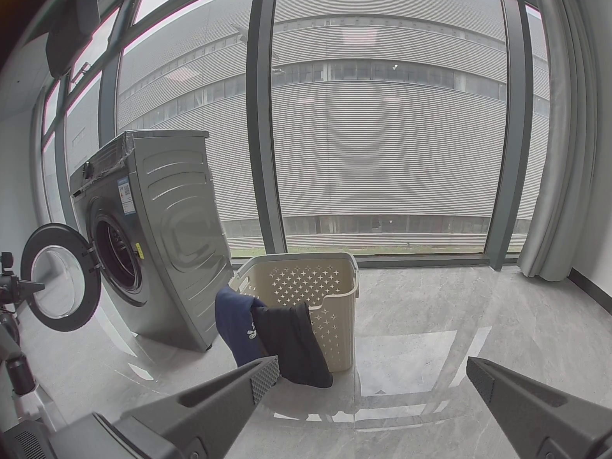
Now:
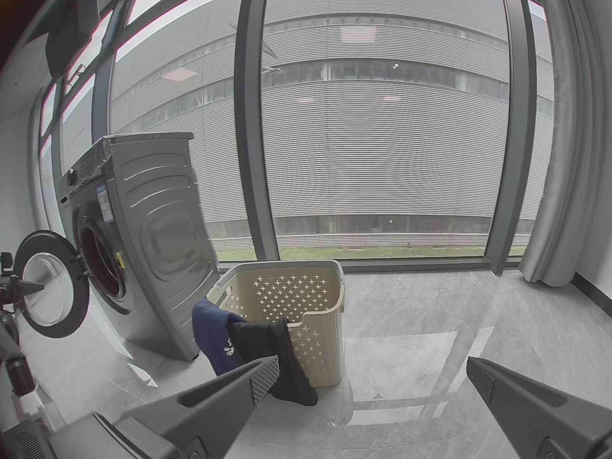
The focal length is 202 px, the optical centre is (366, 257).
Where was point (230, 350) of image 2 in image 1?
[253, 333]
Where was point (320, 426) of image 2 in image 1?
[335, 408]
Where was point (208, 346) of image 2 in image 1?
[231, 331]
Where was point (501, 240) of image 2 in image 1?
[499, 238]
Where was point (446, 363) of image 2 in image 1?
[451, 349]
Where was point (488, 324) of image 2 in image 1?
[488, 315]
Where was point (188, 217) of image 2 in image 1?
[204, 212]
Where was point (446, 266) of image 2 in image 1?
[448, 262]
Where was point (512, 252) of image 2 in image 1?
[510, 250]
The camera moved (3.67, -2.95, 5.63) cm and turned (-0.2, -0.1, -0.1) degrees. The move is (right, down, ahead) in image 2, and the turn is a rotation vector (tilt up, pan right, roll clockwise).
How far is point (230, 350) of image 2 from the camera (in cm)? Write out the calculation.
Match in image 1: (253, 333)
Lens distortion: too large to triangulate
Estimated depth ~ 40.0 cm
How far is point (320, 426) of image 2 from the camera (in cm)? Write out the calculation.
Match in image 1: (335, 408)
Lens distortion: too large to triangulate
Estimated depth ~ 47.6 cm
